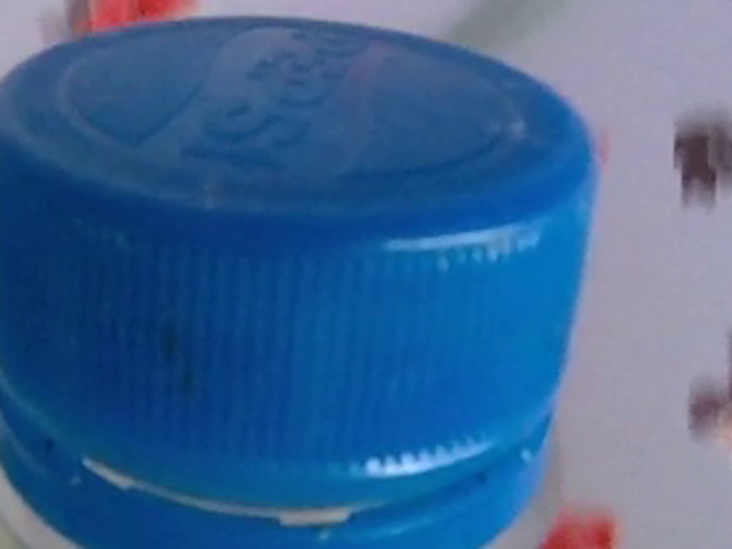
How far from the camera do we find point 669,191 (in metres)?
0.766

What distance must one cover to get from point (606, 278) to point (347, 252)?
0.746 m

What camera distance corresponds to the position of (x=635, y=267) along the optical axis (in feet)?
2.534

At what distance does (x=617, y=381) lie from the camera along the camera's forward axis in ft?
2.532

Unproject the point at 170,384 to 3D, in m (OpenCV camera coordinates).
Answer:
(-0.011, 0.006, 0.059)

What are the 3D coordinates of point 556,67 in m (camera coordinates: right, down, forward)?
(0.141, -0.156, 0.819)

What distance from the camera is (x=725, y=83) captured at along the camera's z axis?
0.753 meters

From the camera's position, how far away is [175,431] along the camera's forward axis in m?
0.060

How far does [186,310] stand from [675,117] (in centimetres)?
75.4

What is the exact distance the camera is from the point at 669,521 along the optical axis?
2.437 feet

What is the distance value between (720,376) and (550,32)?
0.934 feet

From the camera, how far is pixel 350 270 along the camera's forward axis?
5.7 centimetres

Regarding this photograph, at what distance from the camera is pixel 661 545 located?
0.743 m

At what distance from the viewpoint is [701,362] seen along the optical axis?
0.743m

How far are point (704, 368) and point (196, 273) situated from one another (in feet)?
2.391

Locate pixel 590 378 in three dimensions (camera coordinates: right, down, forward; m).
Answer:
(0.161, 0.077, 0.780)
